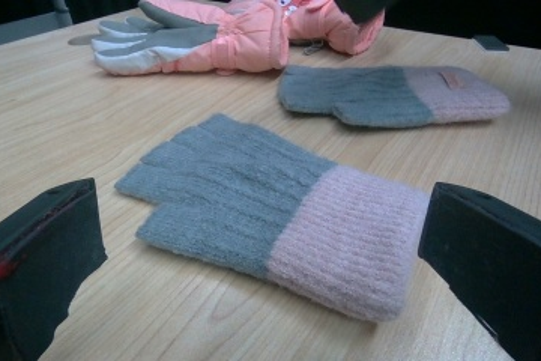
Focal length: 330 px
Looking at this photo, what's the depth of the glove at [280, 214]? approx. 15.6 cm
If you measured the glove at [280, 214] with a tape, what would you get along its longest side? approx. 15.5 cm
